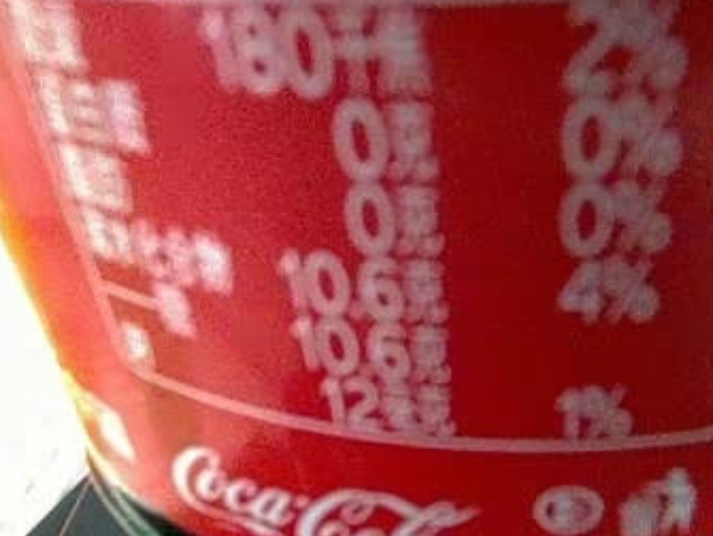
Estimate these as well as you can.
Input: What's the distance to the spot at pixel x=275, y=111 from the camera position in millimeters? Leave out the unit.
Output: 44
Input: Between the spot at pixel x=164, y=86 and the spot at pixel x=86, y=205, what's the distance in millimeters? Leave out the unit.
Output: 11
Input: distance camera the spot at pixel x=86, y=205
Measure in millimeters. Leave out the unit.
Output: 52
Input: Depth reading at the spot at pixel x=699, y=130 in millimeters? Leave out the unit.
Output: 40
Input: How far does the camera sit from the spot at pixel x=316, y=75 in millimeters? Leave out the unit.
Output: 42
Input: So how far away from us is the spot at pixel x=513, y=232 in this picture in millimeters? Leave out the unit.
Output: 43
Input: what's the real distance the spot at pixel x=275, y=111 to the spot at pixel x=531, y=28
Measure in millimeters. Leave out the unit.
Output: 13
